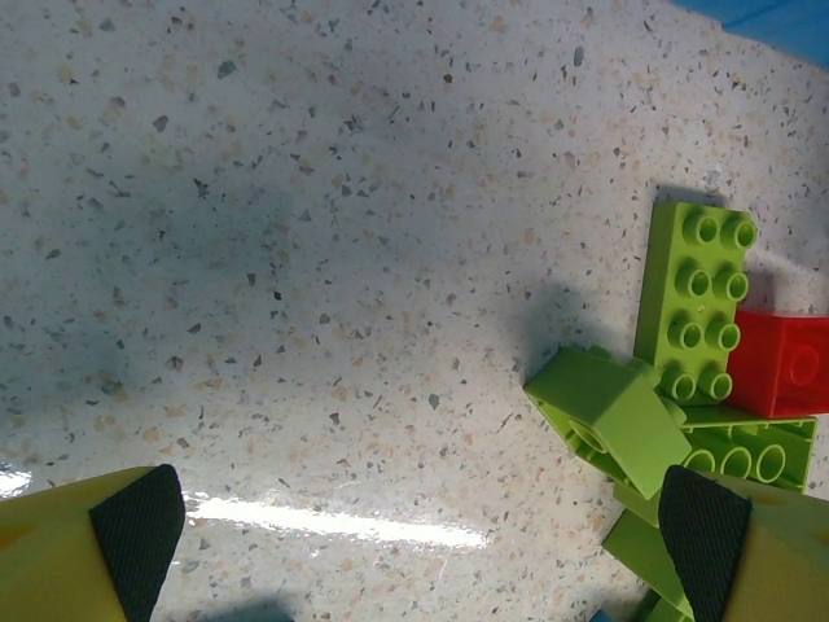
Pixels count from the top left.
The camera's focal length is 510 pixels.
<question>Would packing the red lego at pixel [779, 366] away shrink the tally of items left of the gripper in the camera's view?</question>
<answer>no</answer>
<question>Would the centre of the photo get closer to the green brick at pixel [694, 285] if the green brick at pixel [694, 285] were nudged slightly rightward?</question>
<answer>no</answer>
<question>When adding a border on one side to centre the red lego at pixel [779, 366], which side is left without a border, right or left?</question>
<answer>left</answer>
